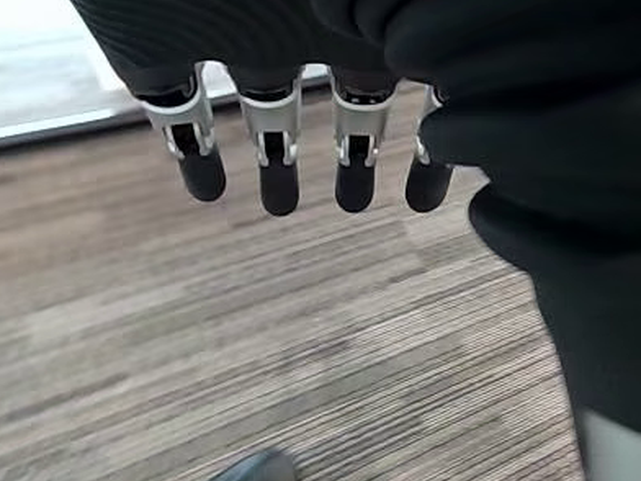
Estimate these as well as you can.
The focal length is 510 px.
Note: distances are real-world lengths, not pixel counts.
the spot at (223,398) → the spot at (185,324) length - 9.9 cm
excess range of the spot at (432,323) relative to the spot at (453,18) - 58.7 cm
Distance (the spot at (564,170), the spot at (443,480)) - 58.0 cm
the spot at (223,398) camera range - 56.6 cm
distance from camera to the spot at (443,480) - 55.0 cm
